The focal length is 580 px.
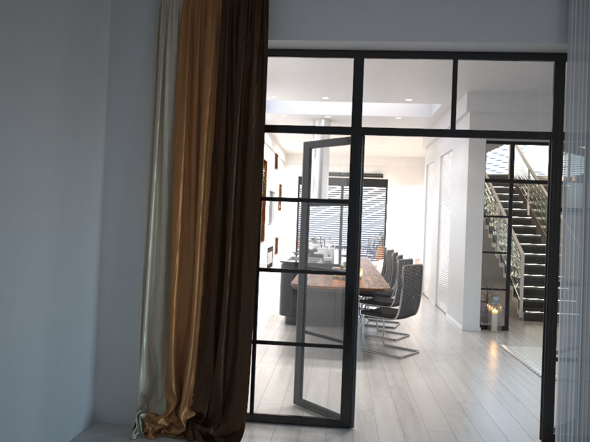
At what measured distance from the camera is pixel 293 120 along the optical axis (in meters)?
4.20

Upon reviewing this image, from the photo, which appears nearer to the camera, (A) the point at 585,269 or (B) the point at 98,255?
(A) the point at 585,269

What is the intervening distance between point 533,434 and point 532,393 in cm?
113

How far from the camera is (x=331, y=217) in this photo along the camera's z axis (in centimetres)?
418

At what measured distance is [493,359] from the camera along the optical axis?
6.50m

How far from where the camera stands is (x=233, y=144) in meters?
3.86

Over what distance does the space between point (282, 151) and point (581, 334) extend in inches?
92.3

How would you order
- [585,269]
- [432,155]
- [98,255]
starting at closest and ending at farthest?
[585,269]
[98,255]
[432,155]

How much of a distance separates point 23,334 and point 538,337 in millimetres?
6814

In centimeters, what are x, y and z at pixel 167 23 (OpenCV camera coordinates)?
(-89, -137, 402)

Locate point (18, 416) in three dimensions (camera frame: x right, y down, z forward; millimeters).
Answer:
(-1476, 1044, 3108)

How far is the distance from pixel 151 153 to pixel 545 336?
3.01m

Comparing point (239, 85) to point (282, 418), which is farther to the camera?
point (282, 418)

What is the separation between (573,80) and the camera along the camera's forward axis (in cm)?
380

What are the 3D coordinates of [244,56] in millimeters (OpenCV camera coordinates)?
(-342, -1113, 3916)

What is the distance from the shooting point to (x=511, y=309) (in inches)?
411

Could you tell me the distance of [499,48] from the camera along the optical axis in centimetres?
399

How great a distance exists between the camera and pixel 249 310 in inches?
149

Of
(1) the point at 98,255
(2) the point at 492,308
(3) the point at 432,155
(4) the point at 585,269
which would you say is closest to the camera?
(4) the point at 585,269

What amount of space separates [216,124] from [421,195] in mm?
13218

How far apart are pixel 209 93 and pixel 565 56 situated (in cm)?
248

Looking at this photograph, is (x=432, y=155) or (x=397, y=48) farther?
(x=432, y=155)

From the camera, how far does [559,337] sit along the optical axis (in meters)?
3.80
